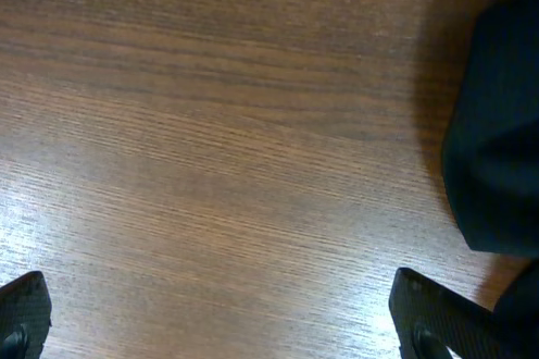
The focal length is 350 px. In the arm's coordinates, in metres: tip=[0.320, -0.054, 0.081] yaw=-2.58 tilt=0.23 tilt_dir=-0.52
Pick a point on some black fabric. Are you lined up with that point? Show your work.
Black fabric: at (505, 158)
Spot straight below the gripper: (240, 184)
Offset right in the picture ≈ 0.121 m
Offset up in the picture ≈ 0.021 m
Picture right, in the arm's axes = (cos(yaw), sin(yaw)) = (cos(-2.58), sin(-2.58)) = (-0.846, -0.533)
Picture up, in the arm's axes = (-sin(yaw), cos(yaw)) = (0.533, -0.846)
Move = offset right * picture right + offset up * picture up = 0.121 * (-0.846, -0.533) + 0.021 * (0.533, -0.846) = (-0.091, -0.082) m
Goal = tip + move = (0.320, -0.054) + (-0.091, -0.082) = (0.229, -0.136) m
Length of the move = sqrt((-0.091)^2 + (-0.082)^2) = 0.122 m
Lined up (within 0.02 m)? 0.122 >= 0.02, so no
